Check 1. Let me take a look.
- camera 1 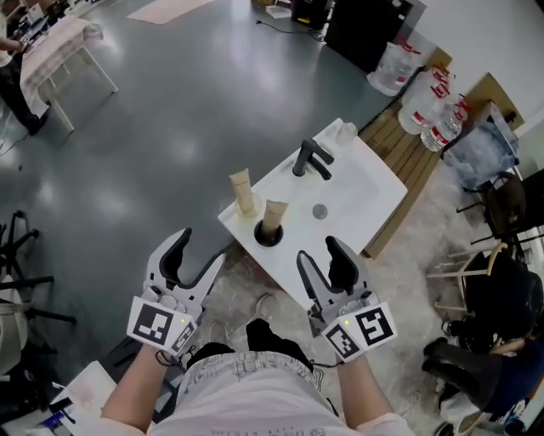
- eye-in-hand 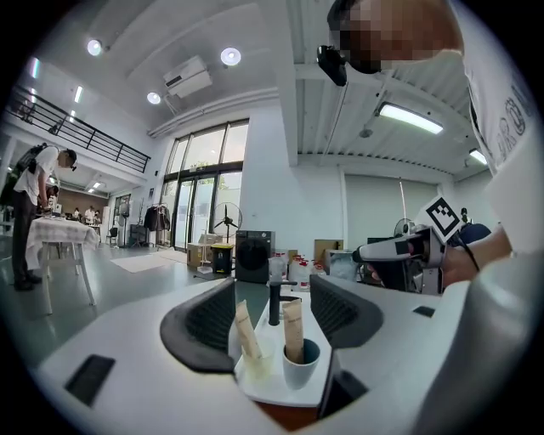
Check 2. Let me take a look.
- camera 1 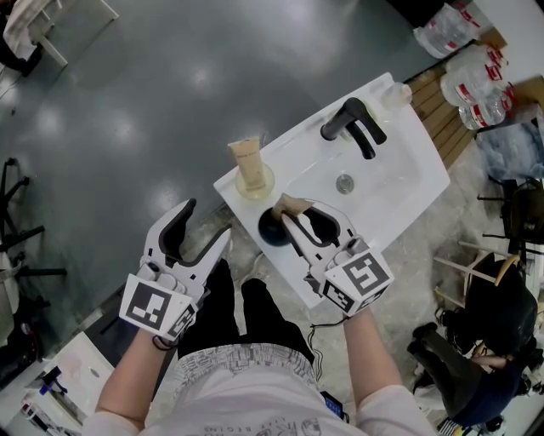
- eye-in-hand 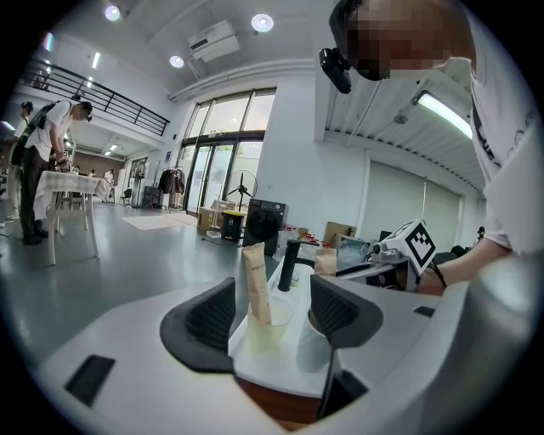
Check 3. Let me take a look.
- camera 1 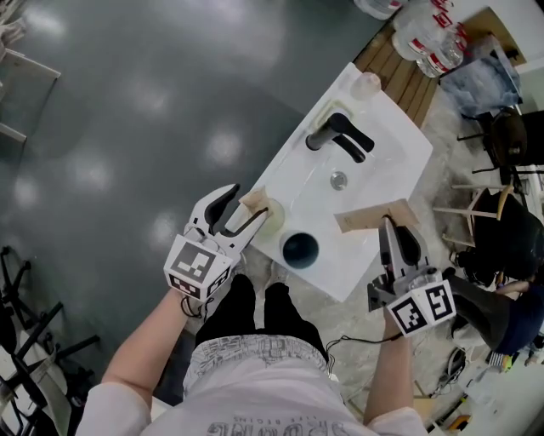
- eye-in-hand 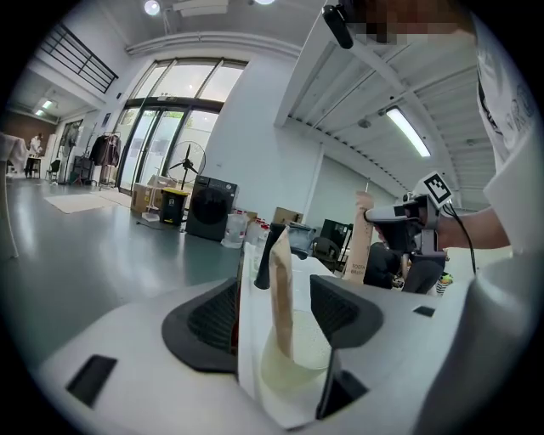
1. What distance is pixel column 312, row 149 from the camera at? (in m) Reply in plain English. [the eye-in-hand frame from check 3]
I'd estimate 2.55 meters.
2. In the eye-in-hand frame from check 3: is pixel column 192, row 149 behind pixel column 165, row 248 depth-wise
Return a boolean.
true
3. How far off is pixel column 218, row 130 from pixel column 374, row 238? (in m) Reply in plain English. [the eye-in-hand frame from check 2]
5.17 meters
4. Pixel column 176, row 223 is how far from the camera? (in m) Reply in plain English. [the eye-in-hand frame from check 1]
Pixel column 176, row 223 sits about 3.58 meters away.
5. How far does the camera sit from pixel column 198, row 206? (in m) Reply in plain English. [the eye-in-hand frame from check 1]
Estimated at 3.48 meters.
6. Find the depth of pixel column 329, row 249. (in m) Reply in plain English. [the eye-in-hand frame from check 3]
Its depth is about 2.34 meters.
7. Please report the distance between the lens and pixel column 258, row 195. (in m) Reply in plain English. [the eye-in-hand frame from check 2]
Estimated at 2.79 meters.
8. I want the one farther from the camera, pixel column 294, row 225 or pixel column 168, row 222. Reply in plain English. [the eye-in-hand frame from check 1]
It would be pixel column 168, row 222.
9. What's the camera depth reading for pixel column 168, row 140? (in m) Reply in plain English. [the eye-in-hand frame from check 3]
Approximately 2.22 meters.
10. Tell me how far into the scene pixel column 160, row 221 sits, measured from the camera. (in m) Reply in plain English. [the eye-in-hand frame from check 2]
The depth is 2.39 meters.
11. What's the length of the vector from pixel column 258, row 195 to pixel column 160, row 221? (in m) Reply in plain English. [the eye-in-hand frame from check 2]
I get 2.35 meters.
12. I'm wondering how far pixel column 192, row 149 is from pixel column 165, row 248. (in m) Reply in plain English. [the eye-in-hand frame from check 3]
It's about 2.17 meters.
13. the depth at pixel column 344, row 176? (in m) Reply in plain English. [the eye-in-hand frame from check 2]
Roughly 2.33 meters.
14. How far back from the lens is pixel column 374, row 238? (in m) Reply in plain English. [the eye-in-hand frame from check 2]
The camera is 2.28 meters from pixel column 374, row 238.
